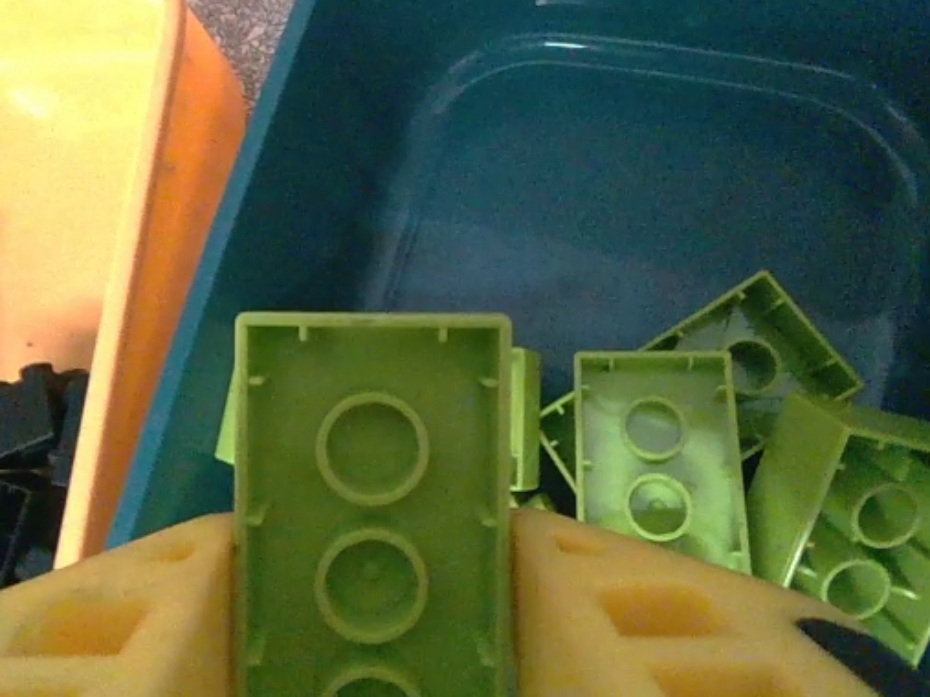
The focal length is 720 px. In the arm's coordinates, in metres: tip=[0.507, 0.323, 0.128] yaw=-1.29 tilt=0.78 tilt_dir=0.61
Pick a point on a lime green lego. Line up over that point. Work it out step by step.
Lime green lego: at (373, 477)
Spot straight below the gripper: (374, 547)
Offset right in the image ≈ 0.002 m
Offset up in the image ≈ 0.009 m
Image right, in the arm's axes = (cos(yaw), sin(yaw)) = (cos(-1.29), sin(-1.29)) = (0.277, -0.961)
Image up, in the arm's axes = (-sin(yaw), cos(yaw)) = (0.961, 0.277)
Move = offset right · image right + offset up · image up = 0.002 · (0.277, -0.961) + 0.009 · (0.961, 0.277) = (0.009, 0.001) m
Goal = tip + move = (0.507, 0.323) + (0.009, 0.001) = (0.516, 0.324) m
Distance to move = √(0.009² + 0.001²) = 0.009 m
Lined up to begin with (within 0.02 m)? 0.009 < 0.02, so yes
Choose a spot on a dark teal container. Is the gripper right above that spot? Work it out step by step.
Dark teal container: at (653, 110)
Spot straight below the gripper: (374, 547)
Offset right in the image ≈ 0.053 m
Offset up in the image ≈ 0.107 m
Image right, in the arm's axes = (cos(yaw), sin(yaw)) = (cos(-1.29), sin(-1.29)) = (0.277, -0.961)
Image up, in the arm's axes = (-sin(yaw), cos(yaw)) = (0.961, 0.277)
Move = offset right · image right + offset up · image up = 0.053 · (0.277, -0.961) + 0.107 · (0.961, 0.277) = (0.118, -0.021) m
Goal = tip + move = (0.507, 0.323) + (0.118, -0.021) = (0.625, 0.302) m
Distance to move = √(0.118² + (-0.021)²) = 0.120 m
Lined up (within 0.02 m)? 0.120 ≥ 0.02, so no
